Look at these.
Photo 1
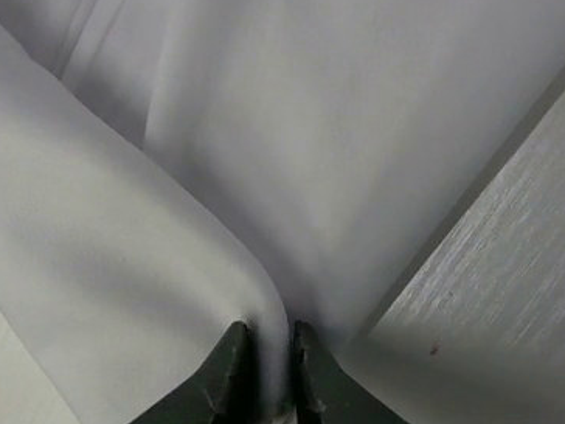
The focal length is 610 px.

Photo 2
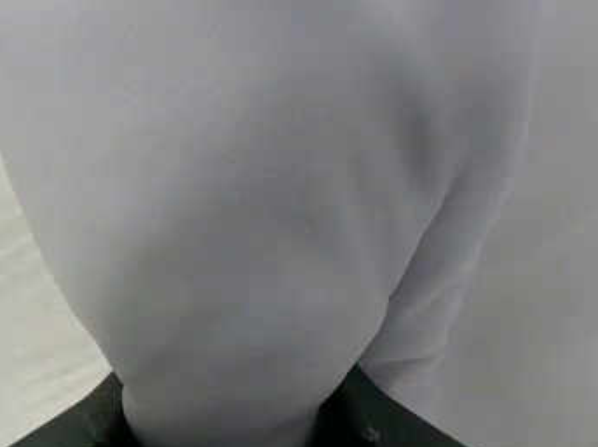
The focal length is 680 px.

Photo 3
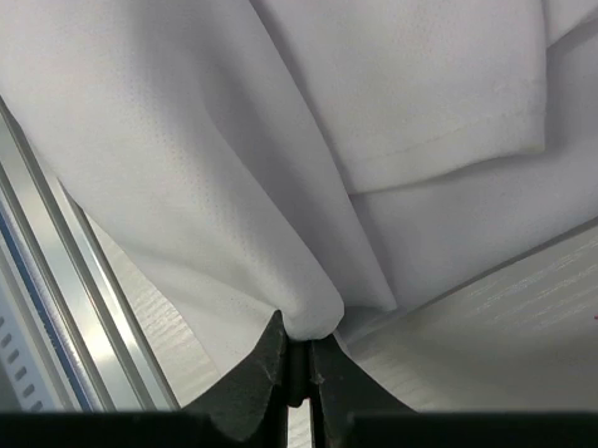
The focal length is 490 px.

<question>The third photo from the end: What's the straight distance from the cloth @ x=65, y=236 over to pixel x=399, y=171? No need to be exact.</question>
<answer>roughly 93 mm</answer>
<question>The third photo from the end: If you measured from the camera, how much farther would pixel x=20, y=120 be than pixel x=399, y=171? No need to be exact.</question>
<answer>roughly 26 mm</answer>
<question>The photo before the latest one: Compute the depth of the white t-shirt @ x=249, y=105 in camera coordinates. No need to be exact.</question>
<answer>roughly 102 mm</answer>
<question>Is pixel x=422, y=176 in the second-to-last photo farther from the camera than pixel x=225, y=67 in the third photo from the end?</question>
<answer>no</answer>
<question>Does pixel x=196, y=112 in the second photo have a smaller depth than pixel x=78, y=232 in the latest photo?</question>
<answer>yes</answer>
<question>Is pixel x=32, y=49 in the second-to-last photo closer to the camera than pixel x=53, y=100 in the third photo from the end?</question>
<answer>yes</answer>
